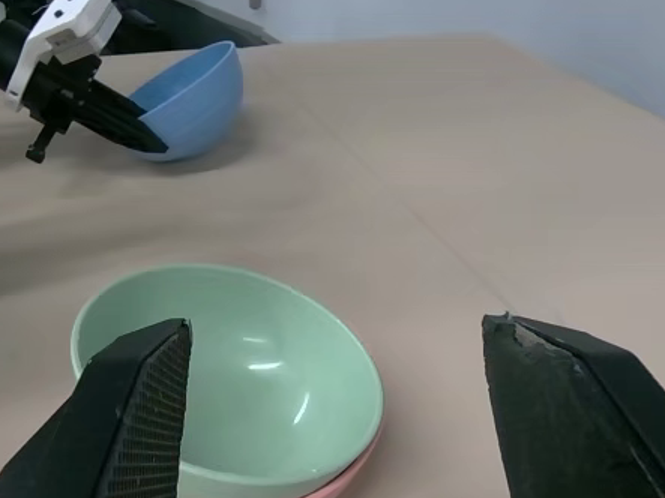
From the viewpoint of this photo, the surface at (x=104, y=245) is 0.398 metres away.
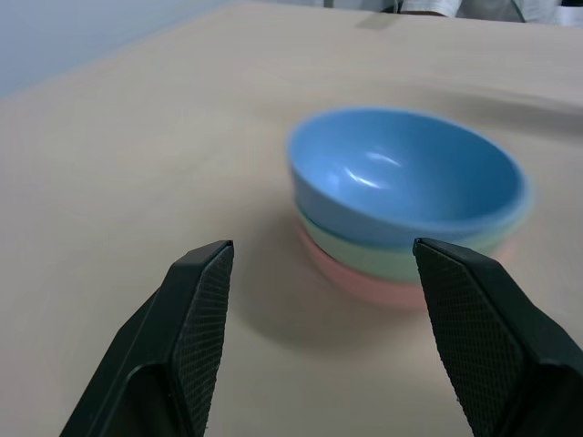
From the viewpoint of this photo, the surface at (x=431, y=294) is 0.092 metres away.
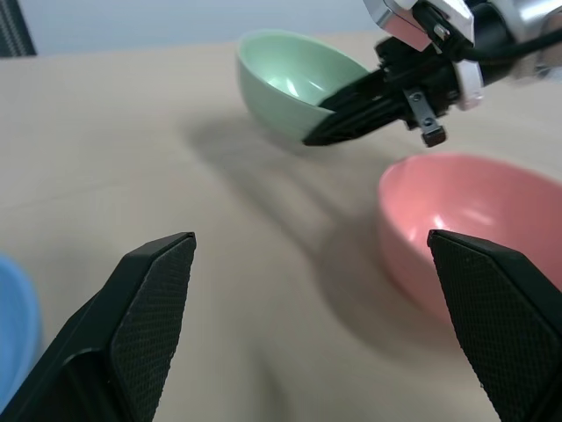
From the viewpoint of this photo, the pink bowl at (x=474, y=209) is 0.253 metres away.
